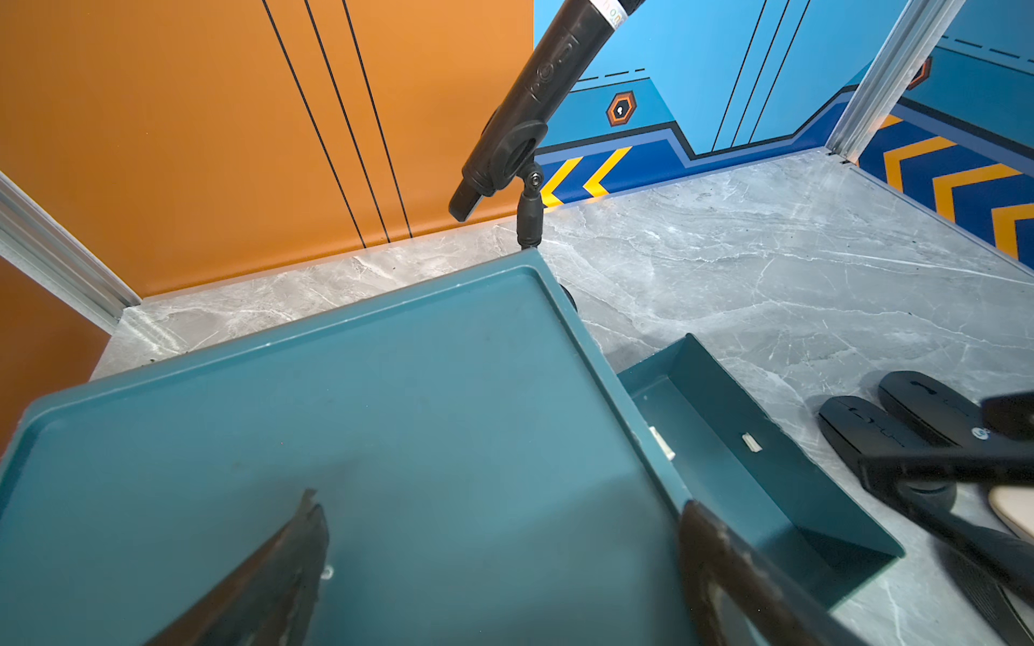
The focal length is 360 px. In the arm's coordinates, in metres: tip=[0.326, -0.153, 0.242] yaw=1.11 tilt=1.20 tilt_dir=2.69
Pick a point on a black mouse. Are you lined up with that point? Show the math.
Black mouse: pixel (859, 429)
Spot straight below the gripper: (507, 532)
Offset right in the image ≈ 0.300 m
Offset up in the image ≈ 0.112 m
Image right, in the arm's axes = (cos(yaw), sin(yaw)) = (cos(1.11), sin(1.11)) = (0.445, 0.896)
Image up, in the arm's axes = (-sin(yaw), cos(yaw)) = (-0.896, 0.445)
Move = offset right × image right + offset up × image up = 0.300 × (0.445, 0.896) + 0.112 × (-0.896, 0.445) = (0.033, 0.319) m
Target = tip + move = (0.326, -0.153) + (0.033, 0.319) = (0.359, 0.166) m
Length of the move = √(0.033² + 0.319²) = 0.321 m
Lined up (within 0.02 m)? 0.321 ≥ 0.02, so no
